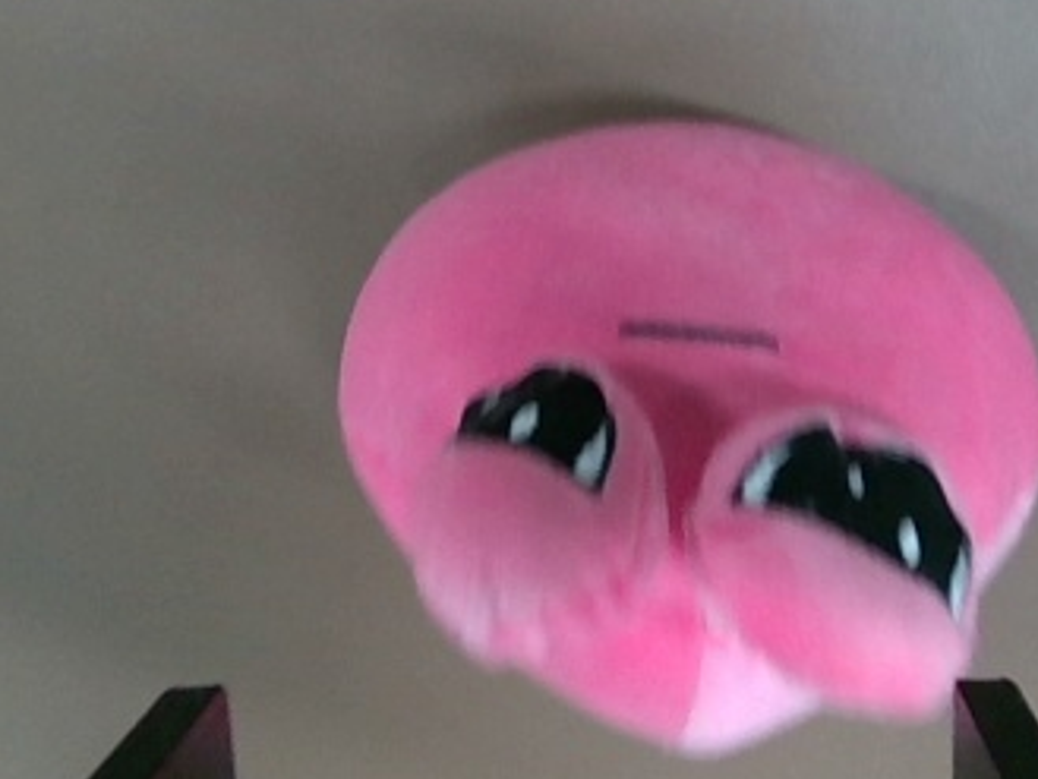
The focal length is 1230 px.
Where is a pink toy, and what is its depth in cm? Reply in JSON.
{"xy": [692, 411], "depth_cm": 24.6}
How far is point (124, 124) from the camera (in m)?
0.39
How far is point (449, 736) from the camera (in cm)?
43.2
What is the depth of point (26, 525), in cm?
42.9
